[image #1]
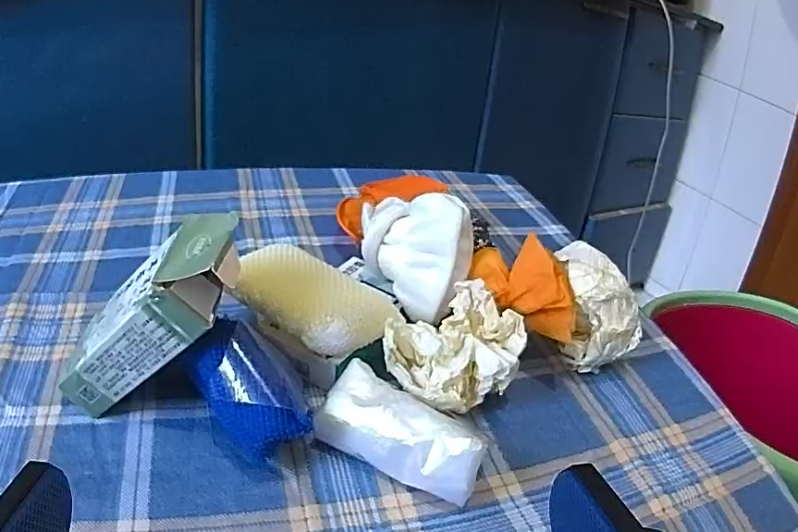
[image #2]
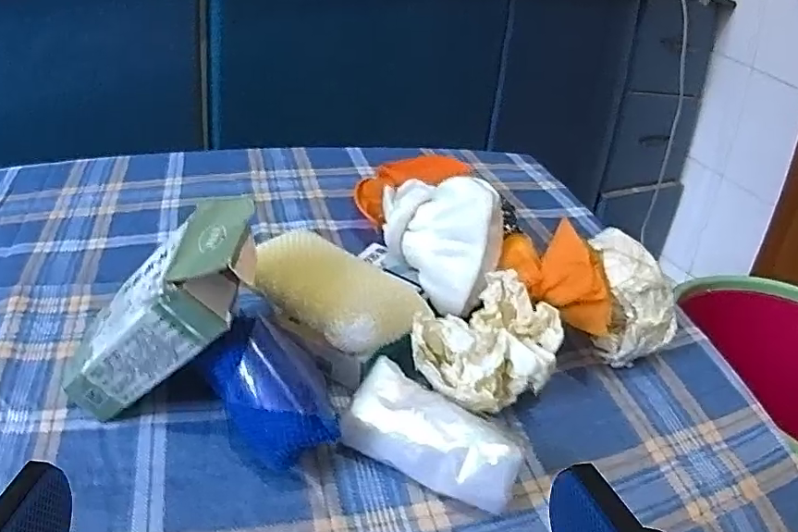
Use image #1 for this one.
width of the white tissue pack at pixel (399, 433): 33 millimetres
